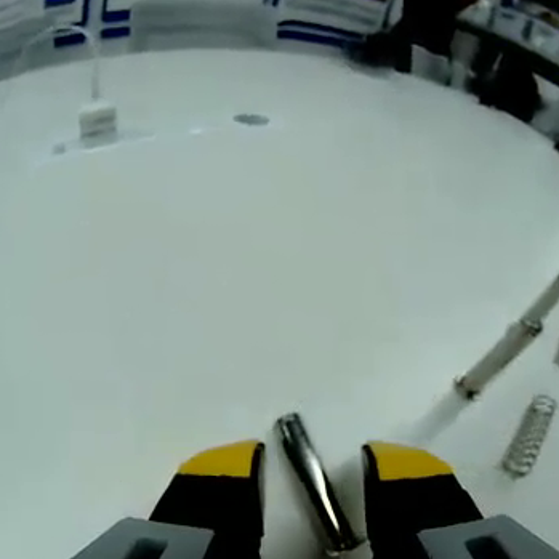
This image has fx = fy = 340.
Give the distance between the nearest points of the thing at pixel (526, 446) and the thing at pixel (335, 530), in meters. ~0.086 meters
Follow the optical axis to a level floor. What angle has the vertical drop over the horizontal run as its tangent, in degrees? ~45 deg
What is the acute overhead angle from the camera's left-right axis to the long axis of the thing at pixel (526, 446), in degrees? ~43 deg
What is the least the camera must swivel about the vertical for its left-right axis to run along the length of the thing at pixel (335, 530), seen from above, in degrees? ~69 deg
